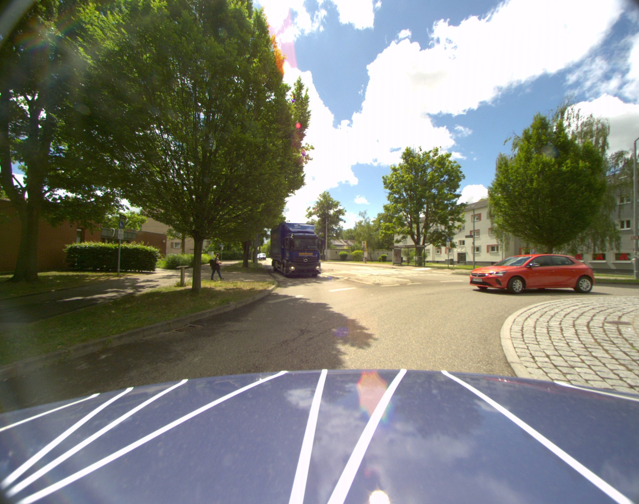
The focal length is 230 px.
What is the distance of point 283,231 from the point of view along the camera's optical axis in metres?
17.5

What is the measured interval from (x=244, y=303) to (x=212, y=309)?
1036 millimetres

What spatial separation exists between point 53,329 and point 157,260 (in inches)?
455

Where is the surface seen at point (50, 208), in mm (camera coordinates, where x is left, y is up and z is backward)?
(11205, 1821, -10028)

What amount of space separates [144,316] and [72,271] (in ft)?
46.3

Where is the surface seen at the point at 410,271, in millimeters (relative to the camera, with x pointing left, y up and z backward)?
(-8770, -1900, -22080)

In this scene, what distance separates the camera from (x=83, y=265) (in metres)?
14.5

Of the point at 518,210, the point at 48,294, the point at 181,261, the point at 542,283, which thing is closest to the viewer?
the point at 542,283

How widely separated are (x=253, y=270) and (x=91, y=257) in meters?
10.2

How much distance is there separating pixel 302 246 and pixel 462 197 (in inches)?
912

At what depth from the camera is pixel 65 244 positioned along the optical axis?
15210mm

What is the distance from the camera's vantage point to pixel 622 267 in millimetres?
23929

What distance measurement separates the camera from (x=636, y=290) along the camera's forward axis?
413 inches

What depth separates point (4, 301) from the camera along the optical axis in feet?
24.2

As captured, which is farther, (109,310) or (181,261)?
(181,261)

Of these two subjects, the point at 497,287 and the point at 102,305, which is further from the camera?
the point at 497,287

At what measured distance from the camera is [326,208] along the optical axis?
179ft

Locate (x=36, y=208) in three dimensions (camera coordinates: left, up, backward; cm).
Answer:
(1143, 176, -974)

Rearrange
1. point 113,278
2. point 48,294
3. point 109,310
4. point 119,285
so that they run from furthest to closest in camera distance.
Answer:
point 113,278, point 119,285, point 48,294, point 109,310

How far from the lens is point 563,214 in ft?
42.8

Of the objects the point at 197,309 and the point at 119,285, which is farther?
the point at 119,285

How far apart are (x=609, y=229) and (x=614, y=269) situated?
30.2 feet

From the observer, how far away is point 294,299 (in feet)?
28.8
